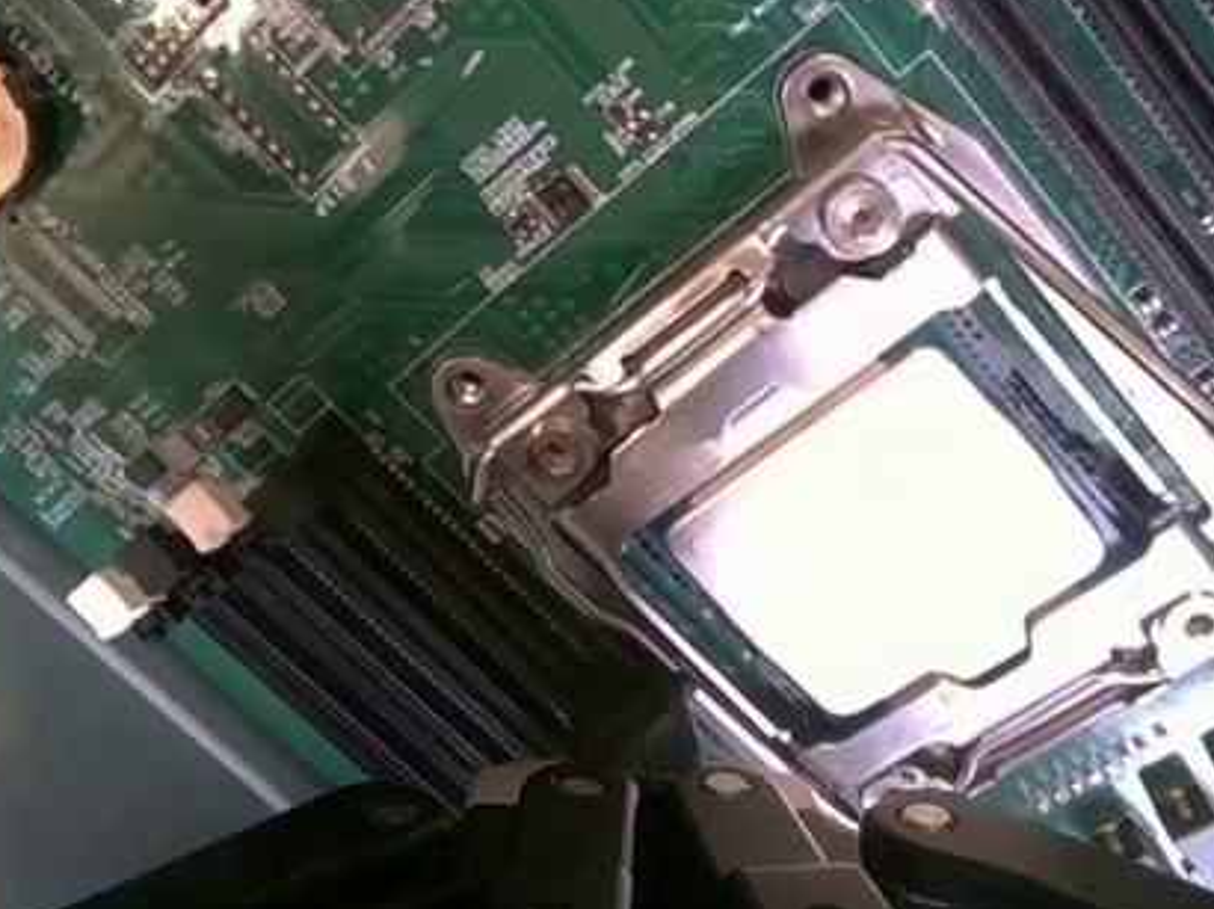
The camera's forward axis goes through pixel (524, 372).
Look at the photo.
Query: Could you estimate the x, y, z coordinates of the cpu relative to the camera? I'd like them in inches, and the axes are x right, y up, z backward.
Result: (1.8, -0.8, -5.6)
